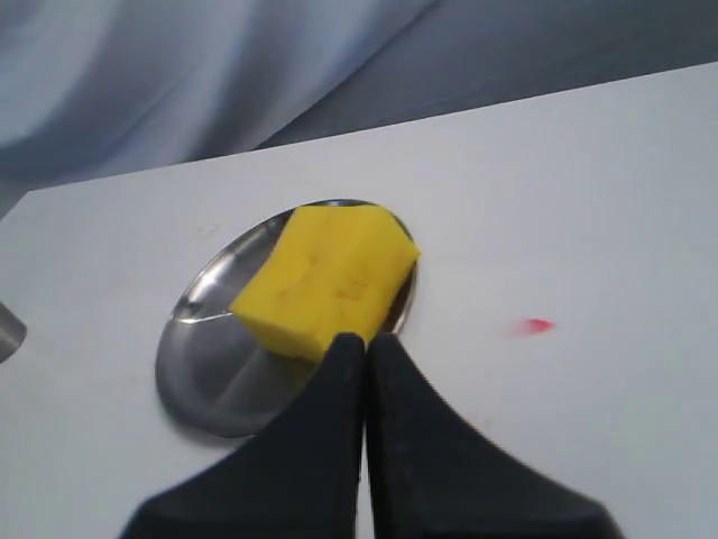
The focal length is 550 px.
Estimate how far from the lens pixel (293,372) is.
46.2 centimeters
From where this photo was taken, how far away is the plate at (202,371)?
50.8 centimeters
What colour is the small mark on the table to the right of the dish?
Red or pinkish-red
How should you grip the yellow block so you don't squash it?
Gently, by opposite sides
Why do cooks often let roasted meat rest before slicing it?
Resting helps the meat keep more of its juices when it is cut.
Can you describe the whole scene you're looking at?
A yellow block rests on a round, dark metallic dish on a pale table. Part of a grey object shows at the left edge, and a greyish backdrop is behind the table. The dark fingers of my gripper come in from the bottom.
